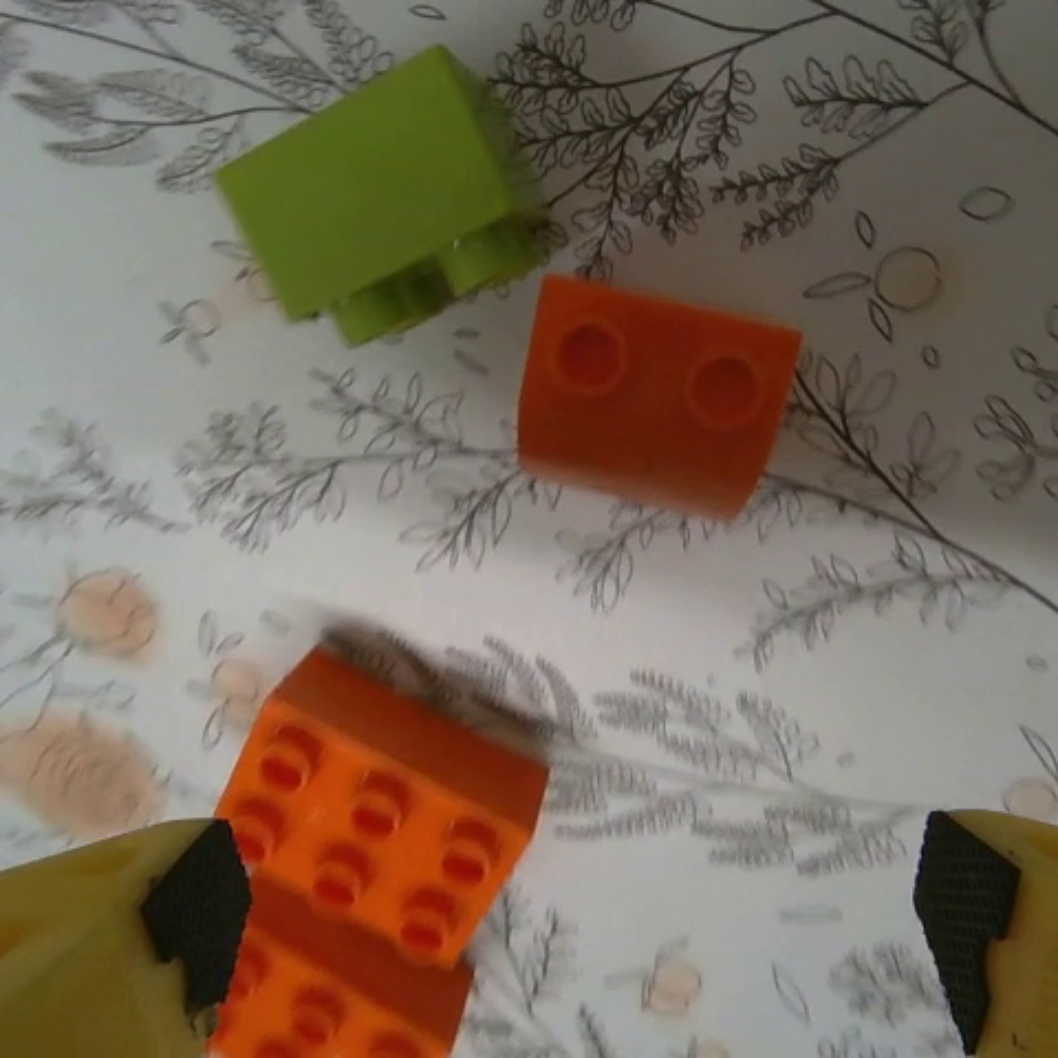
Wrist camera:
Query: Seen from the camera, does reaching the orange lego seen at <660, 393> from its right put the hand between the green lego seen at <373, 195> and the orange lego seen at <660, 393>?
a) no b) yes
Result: a) no
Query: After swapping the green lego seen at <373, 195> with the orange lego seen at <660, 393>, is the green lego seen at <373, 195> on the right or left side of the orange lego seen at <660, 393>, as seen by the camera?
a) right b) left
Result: a) right
